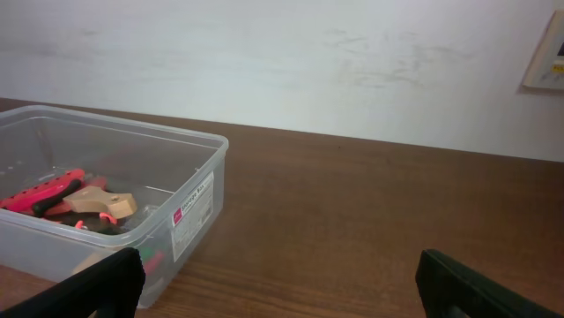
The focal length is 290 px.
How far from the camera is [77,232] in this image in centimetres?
20.7

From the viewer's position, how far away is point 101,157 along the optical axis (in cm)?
41.9

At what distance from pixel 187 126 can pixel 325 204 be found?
371 millimetres

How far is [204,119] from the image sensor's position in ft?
2.161

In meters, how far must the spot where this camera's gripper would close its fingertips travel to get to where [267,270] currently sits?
0.225

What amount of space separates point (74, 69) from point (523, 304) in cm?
82.7

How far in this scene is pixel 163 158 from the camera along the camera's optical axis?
38.6 centimetres

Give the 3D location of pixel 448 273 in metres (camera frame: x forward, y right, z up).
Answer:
(0.078, 0.047, -0.032)

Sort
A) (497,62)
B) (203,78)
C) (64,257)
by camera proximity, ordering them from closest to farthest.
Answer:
1. (64,257)
2. (497,62)
3. (203,78)

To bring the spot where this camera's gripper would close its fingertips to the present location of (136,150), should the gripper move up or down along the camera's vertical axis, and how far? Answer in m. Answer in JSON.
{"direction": "up", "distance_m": 0.045}

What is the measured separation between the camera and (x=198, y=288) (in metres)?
0.281

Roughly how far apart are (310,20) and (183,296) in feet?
1.573

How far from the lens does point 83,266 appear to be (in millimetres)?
237

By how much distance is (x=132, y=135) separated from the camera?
38.2 cm

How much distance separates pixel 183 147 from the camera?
0.363 metres

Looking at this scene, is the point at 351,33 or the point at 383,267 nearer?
the point at 383,267

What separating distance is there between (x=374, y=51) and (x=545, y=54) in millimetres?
276

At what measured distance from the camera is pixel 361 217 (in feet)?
1.268

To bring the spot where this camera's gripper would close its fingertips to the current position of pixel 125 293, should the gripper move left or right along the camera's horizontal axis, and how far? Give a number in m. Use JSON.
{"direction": "left", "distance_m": 0.046}

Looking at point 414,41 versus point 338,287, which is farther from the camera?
point 414,41

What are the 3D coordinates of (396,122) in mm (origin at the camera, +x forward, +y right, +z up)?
(584, 239, 73)

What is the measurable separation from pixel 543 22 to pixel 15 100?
1.122 metres

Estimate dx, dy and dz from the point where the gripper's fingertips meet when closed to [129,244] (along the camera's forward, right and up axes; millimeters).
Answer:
(110, -108, -27)

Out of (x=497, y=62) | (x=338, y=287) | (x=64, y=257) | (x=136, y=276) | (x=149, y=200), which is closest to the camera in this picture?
(x=136, y=276)

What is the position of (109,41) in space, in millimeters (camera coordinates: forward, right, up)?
(608, -364, 248)

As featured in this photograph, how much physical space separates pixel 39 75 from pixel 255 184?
633mm

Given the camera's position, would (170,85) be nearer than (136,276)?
No
